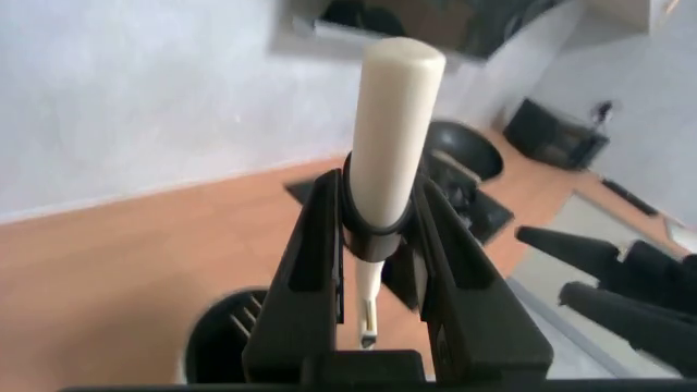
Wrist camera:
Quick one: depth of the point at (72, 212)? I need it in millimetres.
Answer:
around 590 millimetres
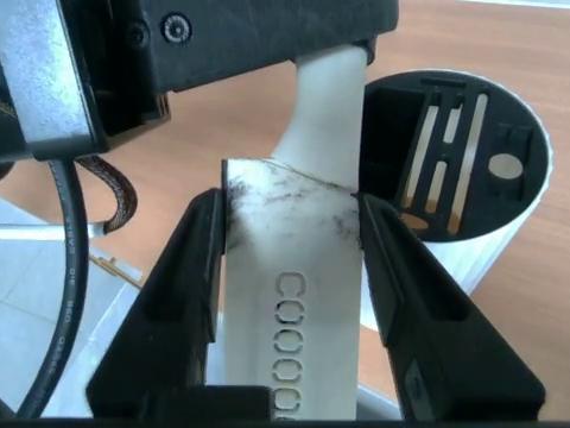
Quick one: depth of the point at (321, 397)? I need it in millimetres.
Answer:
around 128 millimetres
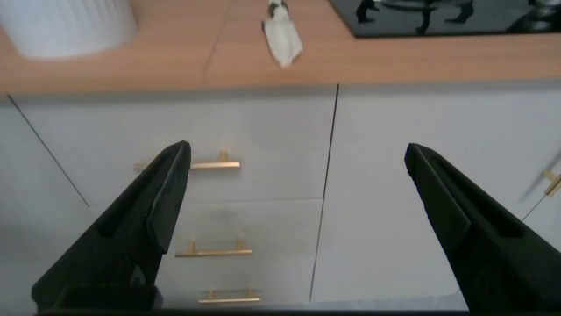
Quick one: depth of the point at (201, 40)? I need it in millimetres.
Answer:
around 366 millimetres
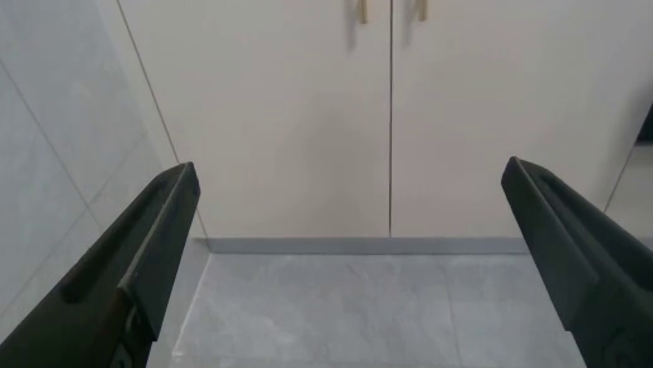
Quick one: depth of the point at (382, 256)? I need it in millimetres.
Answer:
around 1008 millimetres
